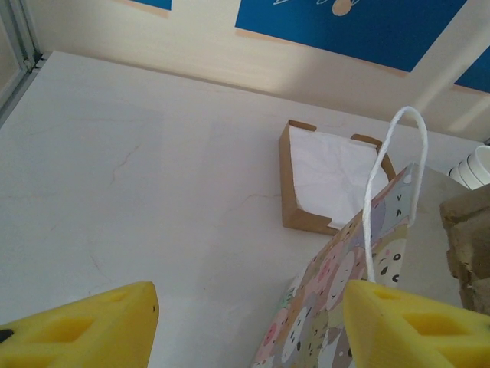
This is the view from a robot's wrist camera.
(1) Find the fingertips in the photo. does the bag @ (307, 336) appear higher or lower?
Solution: lower
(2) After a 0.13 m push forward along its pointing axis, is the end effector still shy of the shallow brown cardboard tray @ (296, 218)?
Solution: yes
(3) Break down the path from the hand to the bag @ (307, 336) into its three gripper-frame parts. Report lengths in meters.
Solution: right 0.045 m; down 0.133 m; forward 0.087 m
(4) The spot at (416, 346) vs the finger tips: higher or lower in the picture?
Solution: lower
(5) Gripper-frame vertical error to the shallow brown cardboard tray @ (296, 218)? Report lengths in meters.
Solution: down 0.182 m
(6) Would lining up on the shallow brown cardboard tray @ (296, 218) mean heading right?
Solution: yes
